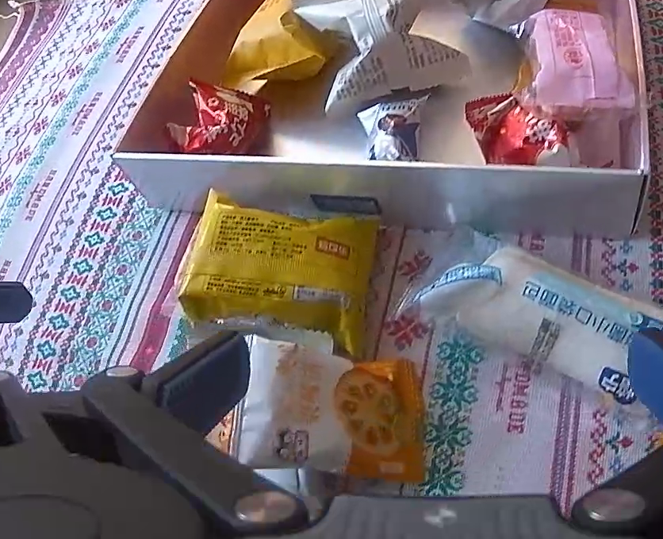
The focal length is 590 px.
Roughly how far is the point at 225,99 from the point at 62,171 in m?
0.15

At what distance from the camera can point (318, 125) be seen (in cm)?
32.0

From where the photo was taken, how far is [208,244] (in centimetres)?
24.0

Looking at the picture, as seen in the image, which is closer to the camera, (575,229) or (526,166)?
(526,166)

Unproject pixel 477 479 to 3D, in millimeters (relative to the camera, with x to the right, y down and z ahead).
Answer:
(51, 79, 204)

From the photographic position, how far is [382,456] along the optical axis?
20.5 cm

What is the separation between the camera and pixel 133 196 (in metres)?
0.34

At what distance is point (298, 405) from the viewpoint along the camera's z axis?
20.6 cm

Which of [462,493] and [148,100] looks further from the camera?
[148,100]

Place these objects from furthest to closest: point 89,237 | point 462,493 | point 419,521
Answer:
point 89,237 → point 462,493 → point 419,521

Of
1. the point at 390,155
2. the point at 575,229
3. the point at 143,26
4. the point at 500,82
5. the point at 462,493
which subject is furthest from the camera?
the point at 143,26

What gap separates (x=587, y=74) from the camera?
0.21 meters

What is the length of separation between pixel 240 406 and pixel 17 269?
0.717 feet

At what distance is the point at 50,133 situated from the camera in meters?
0.40

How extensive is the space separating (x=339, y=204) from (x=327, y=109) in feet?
0.22

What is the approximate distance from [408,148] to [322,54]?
8.1 cm

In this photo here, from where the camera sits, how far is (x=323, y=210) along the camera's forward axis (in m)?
0.27

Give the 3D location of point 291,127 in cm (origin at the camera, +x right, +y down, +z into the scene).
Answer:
(-2.4, -7.9, 32.5)

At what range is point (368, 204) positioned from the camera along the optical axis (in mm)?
256

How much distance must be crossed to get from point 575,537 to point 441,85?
289 millimetres

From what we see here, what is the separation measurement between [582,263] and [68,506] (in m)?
0.22

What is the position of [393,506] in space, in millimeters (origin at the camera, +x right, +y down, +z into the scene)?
(6, 26, 60)

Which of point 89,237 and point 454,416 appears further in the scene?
point 89,237
